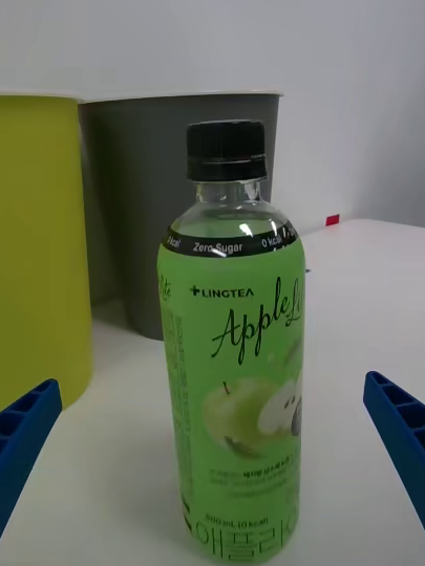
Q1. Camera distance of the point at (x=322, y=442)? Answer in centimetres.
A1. 28.0 centimetres

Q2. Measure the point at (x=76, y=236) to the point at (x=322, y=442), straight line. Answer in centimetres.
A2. 23.0 centimetres

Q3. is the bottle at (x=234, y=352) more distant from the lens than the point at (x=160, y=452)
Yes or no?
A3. no

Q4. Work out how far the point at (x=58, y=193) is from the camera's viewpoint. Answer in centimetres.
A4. 27.9 centimetres

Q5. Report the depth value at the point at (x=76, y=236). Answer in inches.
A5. 12.3 inches

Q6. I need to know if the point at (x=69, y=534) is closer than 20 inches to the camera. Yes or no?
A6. yes

